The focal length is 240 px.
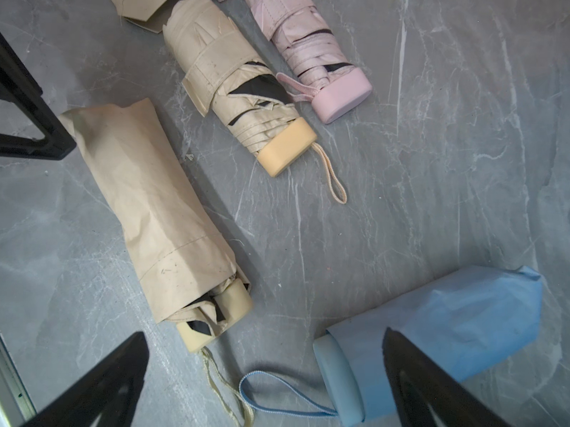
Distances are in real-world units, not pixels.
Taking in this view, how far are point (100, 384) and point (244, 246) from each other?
148 millimetres

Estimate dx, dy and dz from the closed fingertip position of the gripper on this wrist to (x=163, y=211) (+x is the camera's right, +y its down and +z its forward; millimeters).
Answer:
(-80, -51, 68)

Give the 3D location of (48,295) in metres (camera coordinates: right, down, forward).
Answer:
(-0.195, 0.063, 0.184)

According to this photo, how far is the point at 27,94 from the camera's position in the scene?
103mm

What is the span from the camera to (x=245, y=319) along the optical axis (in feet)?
0.663

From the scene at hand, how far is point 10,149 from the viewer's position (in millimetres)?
116

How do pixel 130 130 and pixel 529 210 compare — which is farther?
pixel 529 210

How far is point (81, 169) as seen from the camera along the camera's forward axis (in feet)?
0.665

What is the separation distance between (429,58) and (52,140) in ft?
1.148

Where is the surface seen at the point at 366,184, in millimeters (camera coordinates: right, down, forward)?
(78, -26, 238)

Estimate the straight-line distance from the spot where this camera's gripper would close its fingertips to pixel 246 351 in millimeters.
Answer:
120

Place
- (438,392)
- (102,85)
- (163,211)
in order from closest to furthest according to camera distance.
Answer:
(438,392) < (163,211) < (102,85)

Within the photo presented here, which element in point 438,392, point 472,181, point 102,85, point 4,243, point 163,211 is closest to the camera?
point 438,392

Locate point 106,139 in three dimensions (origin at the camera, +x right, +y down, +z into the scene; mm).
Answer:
(-132, -51, 167)

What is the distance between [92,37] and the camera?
8.91 inches

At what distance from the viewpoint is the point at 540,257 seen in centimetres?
25.0

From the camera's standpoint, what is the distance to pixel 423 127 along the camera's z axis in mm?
259

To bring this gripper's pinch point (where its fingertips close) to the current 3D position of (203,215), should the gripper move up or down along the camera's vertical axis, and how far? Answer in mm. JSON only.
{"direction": "up", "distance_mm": 48}

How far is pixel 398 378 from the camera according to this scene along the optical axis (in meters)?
0.090

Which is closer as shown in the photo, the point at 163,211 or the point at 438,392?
the point at 438,392

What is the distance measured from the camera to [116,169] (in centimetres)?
16.5

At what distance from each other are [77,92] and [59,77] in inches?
0.94

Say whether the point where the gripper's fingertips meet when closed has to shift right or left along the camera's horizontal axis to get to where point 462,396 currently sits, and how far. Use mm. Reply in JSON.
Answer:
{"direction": "right", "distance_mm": 53}

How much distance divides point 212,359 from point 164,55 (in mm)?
272

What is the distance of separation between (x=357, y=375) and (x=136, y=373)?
135 millimetres

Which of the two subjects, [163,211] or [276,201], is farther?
[276,201]

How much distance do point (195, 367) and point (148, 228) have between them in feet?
0.370
